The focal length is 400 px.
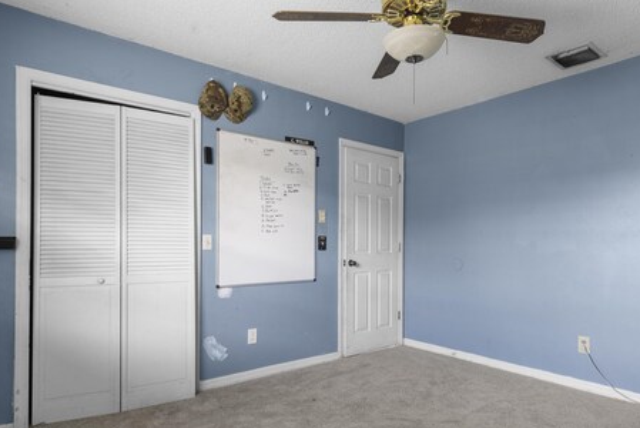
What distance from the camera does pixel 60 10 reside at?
2708 mm

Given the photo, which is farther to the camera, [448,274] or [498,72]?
[448,274]

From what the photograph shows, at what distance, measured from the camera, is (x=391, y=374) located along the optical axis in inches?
130

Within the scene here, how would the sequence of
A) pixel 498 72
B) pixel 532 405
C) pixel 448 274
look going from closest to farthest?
pixel 532 405 → pixel 498 72 → pixel 448 274

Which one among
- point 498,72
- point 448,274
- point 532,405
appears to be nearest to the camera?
point 532,405

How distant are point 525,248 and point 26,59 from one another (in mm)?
3823

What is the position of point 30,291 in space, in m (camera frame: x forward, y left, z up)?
(2.61, 1.72, -0.49)

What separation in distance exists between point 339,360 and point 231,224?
1.67 m

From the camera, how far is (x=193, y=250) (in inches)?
123

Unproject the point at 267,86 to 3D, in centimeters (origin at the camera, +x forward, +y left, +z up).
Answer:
(360, 42, 108)

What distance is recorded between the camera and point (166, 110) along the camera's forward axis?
3.13 m

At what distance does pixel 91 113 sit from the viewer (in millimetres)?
2858

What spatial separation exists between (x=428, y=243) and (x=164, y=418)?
2.90 m

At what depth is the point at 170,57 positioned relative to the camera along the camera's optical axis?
317 centimetres

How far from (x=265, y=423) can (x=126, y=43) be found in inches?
107

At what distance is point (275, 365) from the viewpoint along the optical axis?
3.43 metres

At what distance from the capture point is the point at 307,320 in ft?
12.1

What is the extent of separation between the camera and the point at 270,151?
3.56 meters

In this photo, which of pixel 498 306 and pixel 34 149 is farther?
pixel 498 306

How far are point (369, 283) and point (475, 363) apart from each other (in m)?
1.33

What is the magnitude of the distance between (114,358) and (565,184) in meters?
3.63

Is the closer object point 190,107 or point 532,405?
point 532,405

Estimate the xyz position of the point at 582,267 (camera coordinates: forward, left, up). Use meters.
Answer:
(2.92, -2.13, -0.43)
